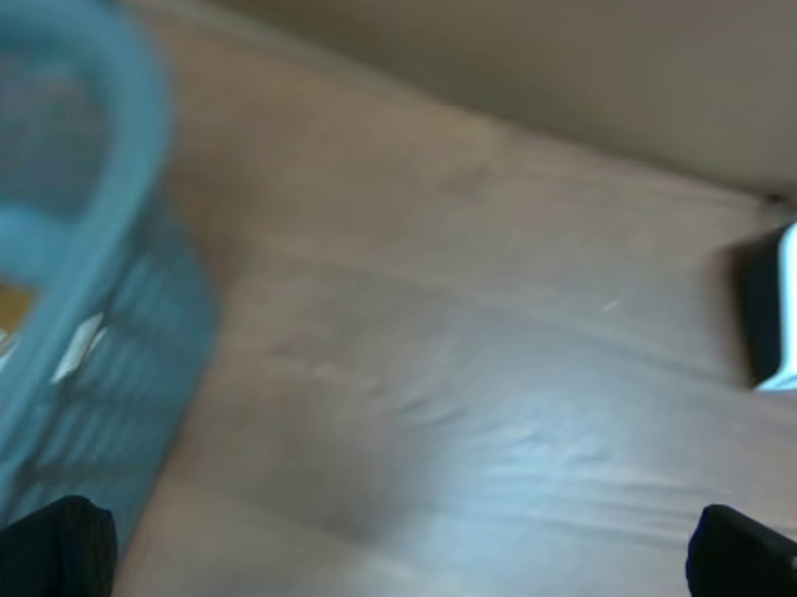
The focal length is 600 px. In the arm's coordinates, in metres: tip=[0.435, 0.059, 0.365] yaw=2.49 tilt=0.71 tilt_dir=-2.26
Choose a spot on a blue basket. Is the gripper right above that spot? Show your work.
Blue basket: at (117, 207)
Where the gripper would land: (371, 490)
Offset right in the picture ~ -0.092 m
Offset up in the picture ~ 0.098 m
Picture right, in the arm's axes = (cos(yaw), sin(yaw)) = (cos(2.49), sin(2.49)) = (-0.795, 0.606)
Picture up, in the arm's axes = (-sin(yaw), cos(yaw)) = (-0.606, -0.795)
Move = offset right * picture right + offset up * picture up = -0.092 * (-0.795, 0.606) + 0.098 * (-0.606, -0.795) = (0.014, -0.134) m
Target = tip + move = (0.435, 0.059) + (0.014, -0.134) = (0.449, -0.075) m
Distance to move = sqrt(0.014**2 + (-0.134)**2) = 0.135 m
Lined up (within 0.02 m)? 0.135 >= 0.02, so no
